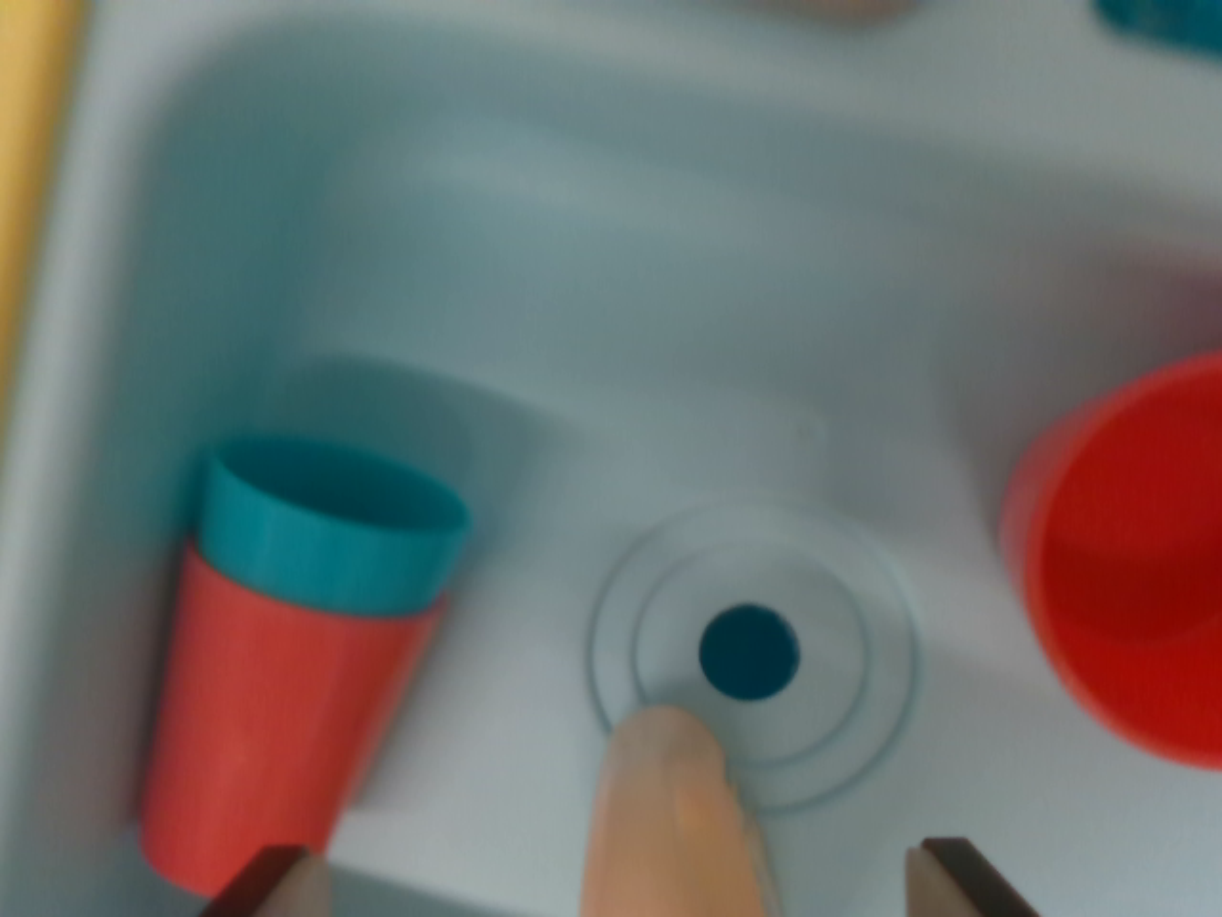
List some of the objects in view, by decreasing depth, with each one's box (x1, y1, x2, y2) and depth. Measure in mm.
- grey plastic sink: [0, 0, 1222, 917], 204 mm
- red cup: [1001, 355, 1222, 768], 200 mm
- red cup: [141, 546, 443, 896], 179 mm
- teal cup: [197, 436, 470, 617], 170 mm
- beige plastic faucet: [580, 707, 779, 917], 167 mm

